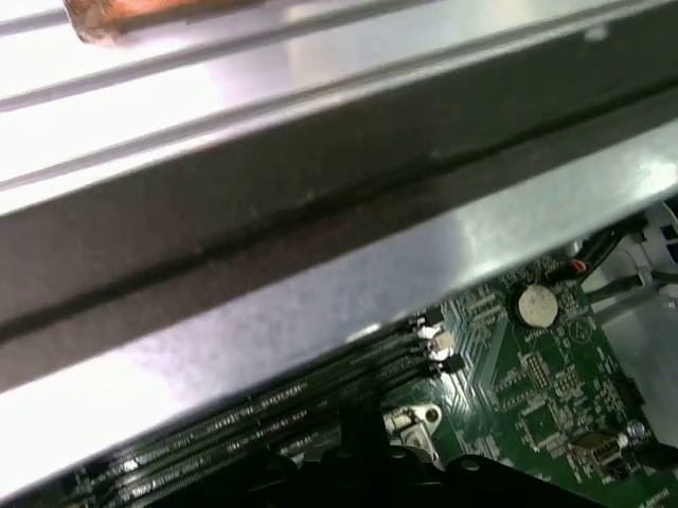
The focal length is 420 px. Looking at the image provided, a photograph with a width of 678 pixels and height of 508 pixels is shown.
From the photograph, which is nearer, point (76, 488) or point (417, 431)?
point (76, 488)

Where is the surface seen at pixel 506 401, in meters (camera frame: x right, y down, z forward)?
(0.076, 0.064, 0.187)

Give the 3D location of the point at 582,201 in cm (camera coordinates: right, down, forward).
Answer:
(2.2, -0.5, 3.8)

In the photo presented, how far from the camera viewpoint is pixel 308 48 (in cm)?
22.2

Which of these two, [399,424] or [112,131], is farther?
[112,131]

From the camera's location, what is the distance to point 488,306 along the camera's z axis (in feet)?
0.637

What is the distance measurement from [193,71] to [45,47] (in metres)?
0.071

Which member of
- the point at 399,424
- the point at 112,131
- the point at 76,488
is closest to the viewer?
the point at 76,488

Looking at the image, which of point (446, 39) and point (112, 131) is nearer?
point (112, 131)

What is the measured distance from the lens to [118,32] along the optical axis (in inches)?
8.17

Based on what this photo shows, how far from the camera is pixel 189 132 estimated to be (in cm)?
20.2

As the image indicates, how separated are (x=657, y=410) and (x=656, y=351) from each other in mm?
29

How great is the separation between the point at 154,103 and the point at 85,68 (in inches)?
1.50

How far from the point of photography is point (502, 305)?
19.5 cm

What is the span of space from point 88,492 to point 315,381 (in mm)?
89

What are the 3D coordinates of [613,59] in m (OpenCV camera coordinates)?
(0.027, -0.019, 0.040)

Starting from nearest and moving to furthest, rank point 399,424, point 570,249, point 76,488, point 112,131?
point 76,488 < point 399,424 < point 112,131 < point 570,249

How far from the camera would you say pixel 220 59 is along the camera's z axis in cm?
21.3

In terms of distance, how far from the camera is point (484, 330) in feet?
0.628

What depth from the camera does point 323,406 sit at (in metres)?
0.173

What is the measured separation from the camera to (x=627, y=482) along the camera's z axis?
0.188 meters

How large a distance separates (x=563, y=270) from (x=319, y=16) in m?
0.183

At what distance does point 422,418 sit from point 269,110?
162 mm
